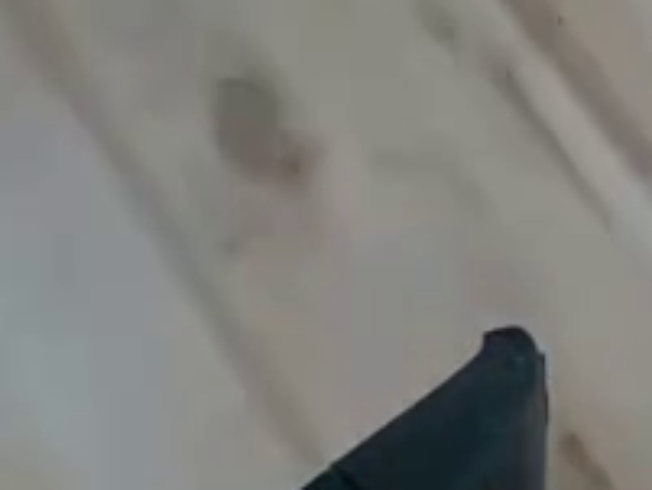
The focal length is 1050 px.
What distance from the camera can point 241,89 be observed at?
256 millimetres

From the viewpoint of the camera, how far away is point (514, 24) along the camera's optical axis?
25.0 centimetres

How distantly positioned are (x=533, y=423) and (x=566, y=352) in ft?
0.46

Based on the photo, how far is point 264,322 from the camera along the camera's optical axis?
237 mm

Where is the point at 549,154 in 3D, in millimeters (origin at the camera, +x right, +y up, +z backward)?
(51, 21, -238)

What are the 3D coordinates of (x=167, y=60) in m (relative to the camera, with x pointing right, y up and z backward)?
(-0.035, 0.043, -0.262)

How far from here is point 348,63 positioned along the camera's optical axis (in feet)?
0.83

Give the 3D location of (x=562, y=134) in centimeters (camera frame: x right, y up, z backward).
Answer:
(5.4, 2.5, -23.9)

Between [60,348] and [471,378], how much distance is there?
0.17 m

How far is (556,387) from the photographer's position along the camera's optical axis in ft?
0.72

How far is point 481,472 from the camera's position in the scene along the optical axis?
7.3 cm

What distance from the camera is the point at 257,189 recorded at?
0.25 meters

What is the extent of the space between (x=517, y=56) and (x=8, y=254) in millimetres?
119

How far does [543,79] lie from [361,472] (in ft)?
0.60

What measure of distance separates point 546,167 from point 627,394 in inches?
2.17

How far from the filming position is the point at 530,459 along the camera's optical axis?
0.09m

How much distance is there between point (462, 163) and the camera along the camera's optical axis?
0.24m

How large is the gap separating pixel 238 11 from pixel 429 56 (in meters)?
0.05
